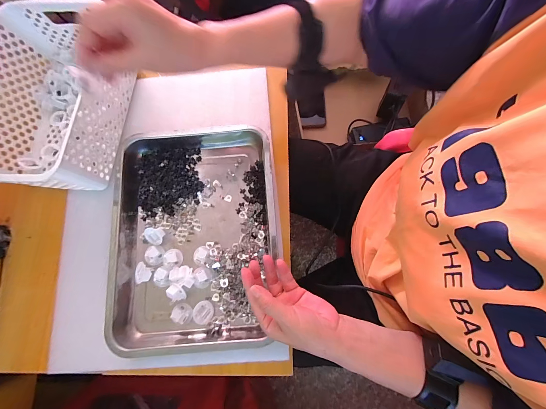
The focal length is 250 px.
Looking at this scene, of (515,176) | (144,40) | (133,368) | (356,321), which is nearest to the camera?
(515,176)

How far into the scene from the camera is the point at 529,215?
0.573ft

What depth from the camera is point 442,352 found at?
27.7 centimetres

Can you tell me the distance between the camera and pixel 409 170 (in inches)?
12.35

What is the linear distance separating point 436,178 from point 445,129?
7.5 centimetres

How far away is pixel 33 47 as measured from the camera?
0.492 m

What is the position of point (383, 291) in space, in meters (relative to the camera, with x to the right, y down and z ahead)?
(0.176, 0.139, 0.395)

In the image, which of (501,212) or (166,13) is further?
(166,13)

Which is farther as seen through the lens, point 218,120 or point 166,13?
point 218,120

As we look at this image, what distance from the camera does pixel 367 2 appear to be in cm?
30.1

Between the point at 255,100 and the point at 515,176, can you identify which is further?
the point at 255,100

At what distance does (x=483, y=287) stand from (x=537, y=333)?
0.041 m

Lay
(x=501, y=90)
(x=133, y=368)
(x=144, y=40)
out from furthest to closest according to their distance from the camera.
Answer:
(x=133, y=368)
(x=144, y=40)
(x=501, y=90)

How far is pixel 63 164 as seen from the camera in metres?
0.372

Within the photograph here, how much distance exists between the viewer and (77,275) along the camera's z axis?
18.71 inches

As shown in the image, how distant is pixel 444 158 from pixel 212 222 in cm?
36.2

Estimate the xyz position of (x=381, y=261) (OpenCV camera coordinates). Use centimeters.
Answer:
(17.2, 9.0, 39.1)

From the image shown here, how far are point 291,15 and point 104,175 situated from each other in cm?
41.0

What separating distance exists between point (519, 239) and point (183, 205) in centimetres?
44.7

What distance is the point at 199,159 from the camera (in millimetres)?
482

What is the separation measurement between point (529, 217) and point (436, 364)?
0.202 meters

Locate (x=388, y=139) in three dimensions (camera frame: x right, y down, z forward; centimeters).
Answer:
(24.5, -13.8, 52.5)

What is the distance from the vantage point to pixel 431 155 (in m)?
0.274
